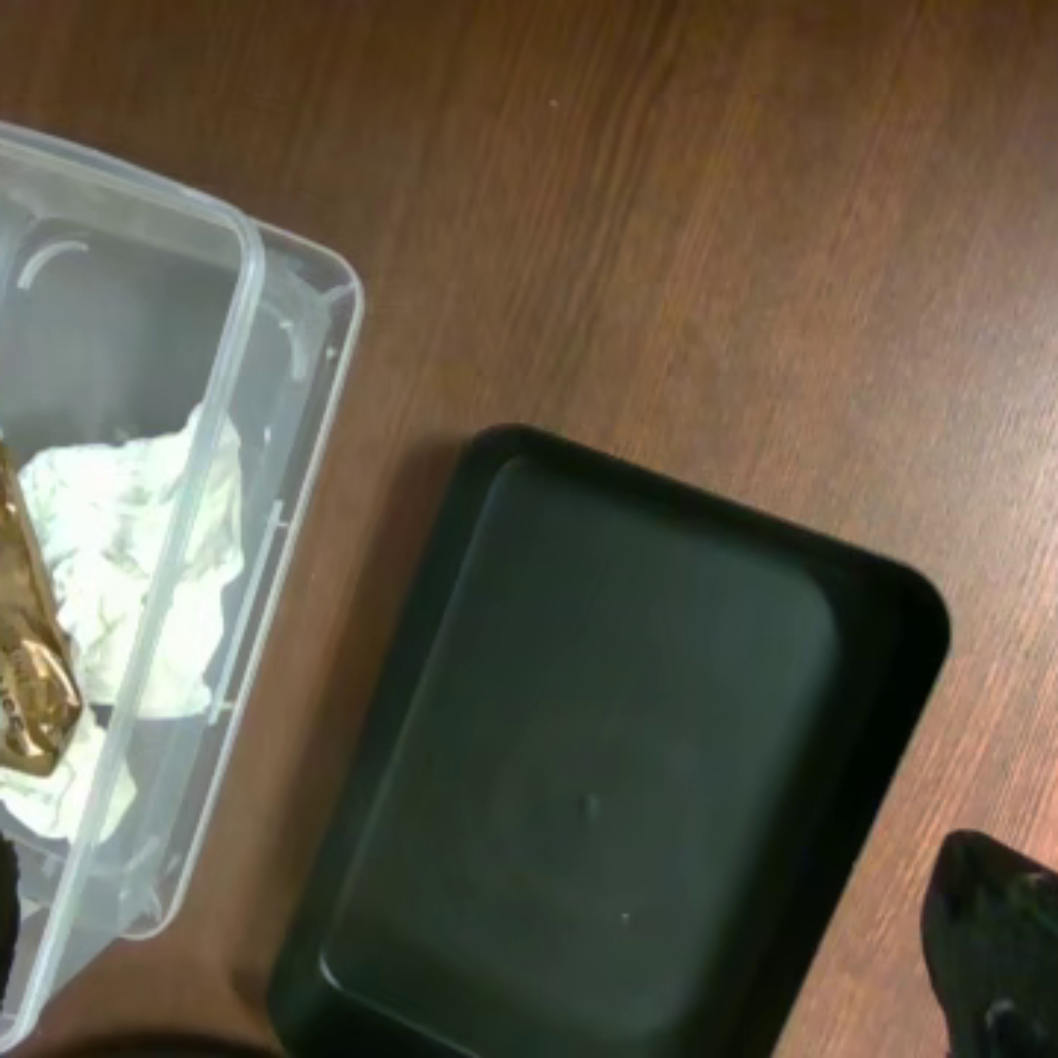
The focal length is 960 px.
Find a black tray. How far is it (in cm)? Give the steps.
Pixel: (659, 671)
Endpoints: (367, 724), (836, 897)
Size in the image = √((836 - 367)² + (897 - 724)²) = 500 px
Physical size ≈ 19.9 cm
Distance = focal length × physical size / size in the image = 960 × 19.9 / 500 = 38.2 cm
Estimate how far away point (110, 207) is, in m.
0.372
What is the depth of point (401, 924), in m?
0.413
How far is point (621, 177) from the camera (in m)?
0.385
